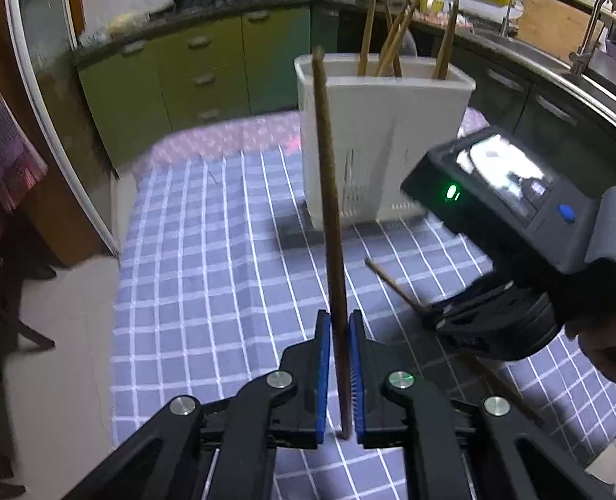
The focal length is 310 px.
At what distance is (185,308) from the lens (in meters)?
0.262

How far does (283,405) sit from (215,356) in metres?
0.178

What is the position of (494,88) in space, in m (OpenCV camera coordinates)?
(0.554, -0.492, 0.713)

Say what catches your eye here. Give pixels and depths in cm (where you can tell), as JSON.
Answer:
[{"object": "holder", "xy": [381, 152], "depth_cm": 24.4}, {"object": "others", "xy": [394, 37], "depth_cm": 19.9}, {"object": "chopstick", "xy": [326, 197]}]

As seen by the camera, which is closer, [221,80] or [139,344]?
[139,344]

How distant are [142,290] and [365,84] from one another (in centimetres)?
26.9

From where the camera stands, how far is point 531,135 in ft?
2.211

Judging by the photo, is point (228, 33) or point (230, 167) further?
point (228, 33)

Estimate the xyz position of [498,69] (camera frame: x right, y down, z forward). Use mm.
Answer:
(548, -536, 663)

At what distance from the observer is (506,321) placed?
112 mm

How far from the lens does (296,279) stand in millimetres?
278

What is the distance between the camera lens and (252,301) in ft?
0.871

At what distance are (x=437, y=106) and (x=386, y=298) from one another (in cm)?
16.9

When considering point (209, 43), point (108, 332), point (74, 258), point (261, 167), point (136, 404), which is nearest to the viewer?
point (136, 404)

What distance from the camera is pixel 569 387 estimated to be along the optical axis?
0.188 metres

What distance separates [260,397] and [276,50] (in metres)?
1.792

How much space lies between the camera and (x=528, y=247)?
10.2cm

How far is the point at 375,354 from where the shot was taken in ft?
0.311
